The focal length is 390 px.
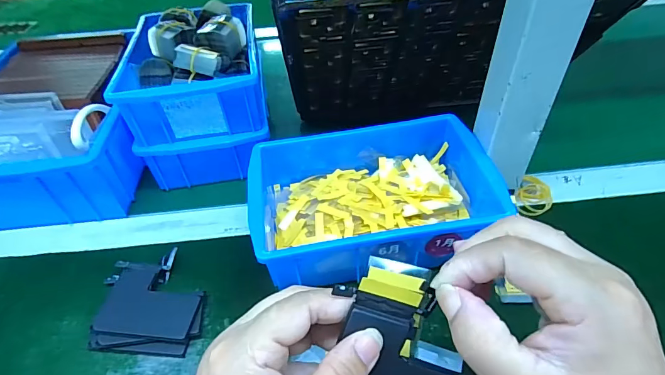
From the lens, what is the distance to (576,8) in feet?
0.82

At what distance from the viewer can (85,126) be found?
0.40m

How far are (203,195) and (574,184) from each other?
1.318 ft

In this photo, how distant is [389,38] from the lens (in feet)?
1.12

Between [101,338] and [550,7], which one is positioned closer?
[550,7]

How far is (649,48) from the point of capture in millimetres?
1306

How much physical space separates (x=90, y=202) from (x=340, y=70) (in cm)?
27.7

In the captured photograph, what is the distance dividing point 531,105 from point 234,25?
0.964 ft

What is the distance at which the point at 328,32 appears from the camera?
325 millimetres

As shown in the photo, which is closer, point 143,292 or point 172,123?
point 143,292

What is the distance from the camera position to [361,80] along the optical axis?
16.83 inches

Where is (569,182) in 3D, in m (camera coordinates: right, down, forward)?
(0.245, -0.006, 0.404)

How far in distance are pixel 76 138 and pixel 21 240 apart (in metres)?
0.12

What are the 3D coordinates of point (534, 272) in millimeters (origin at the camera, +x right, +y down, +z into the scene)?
(78, 33, 152)

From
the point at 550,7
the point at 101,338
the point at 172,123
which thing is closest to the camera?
the point at 550,7

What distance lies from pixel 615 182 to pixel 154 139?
1.525 feet

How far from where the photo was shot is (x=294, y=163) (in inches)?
15.51

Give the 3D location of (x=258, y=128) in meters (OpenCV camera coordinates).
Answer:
(-0.073, -0.058, 0.390)

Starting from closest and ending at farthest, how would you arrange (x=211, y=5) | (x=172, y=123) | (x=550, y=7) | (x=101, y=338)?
(x=550, y=7) → (x=101, y=338) → (x=172, y=123) → (x=211, y=5)

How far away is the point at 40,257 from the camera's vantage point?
0.37m

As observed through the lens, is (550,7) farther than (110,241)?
No

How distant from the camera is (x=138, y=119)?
1.180 feet
